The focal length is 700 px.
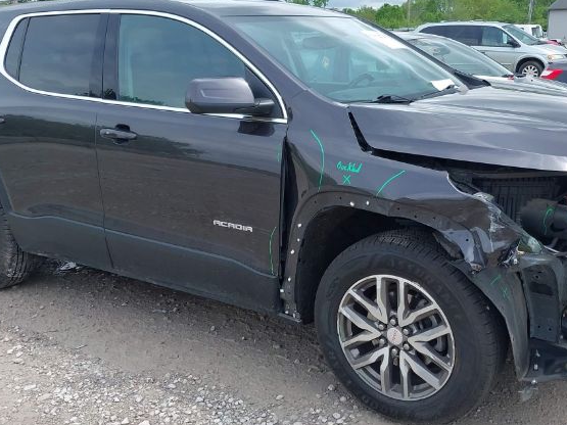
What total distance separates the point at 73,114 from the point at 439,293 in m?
2.38

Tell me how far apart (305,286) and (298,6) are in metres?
1.89

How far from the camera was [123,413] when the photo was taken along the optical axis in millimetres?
3389

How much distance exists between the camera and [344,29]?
4.14 m

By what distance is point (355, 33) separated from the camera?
13.7 ft

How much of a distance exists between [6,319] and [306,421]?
229cm

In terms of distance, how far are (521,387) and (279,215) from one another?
4.31 feet

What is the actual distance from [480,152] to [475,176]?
0.12m

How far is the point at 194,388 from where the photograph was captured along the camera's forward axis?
11.8ft

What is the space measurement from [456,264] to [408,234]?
1.00 ft

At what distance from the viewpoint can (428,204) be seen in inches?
110

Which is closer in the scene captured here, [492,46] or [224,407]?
[224,407]

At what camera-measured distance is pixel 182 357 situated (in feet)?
12.9

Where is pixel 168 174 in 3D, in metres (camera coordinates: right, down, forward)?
(-0.60, -0.20, 3.65)

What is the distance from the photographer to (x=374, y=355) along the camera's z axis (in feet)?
10.4

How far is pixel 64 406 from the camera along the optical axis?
11.4 feet

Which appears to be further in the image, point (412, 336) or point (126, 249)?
point (126, 249)

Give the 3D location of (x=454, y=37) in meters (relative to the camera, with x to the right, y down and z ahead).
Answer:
(4.71, -4.83, 19.04)

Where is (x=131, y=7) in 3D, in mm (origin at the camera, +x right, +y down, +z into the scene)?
(-854, -1152, 3943)

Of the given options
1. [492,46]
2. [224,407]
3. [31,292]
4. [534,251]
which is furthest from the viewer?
[492,46]

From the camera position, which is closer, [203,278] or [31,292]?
[203,278]

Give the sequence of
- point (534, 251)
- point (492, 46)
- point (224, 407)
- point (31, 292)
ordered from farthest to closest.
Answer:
point (492, 46), point (31, 292), point (224, 407), point (534, 251)

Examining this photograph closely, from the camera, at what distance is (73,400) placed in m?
3.52
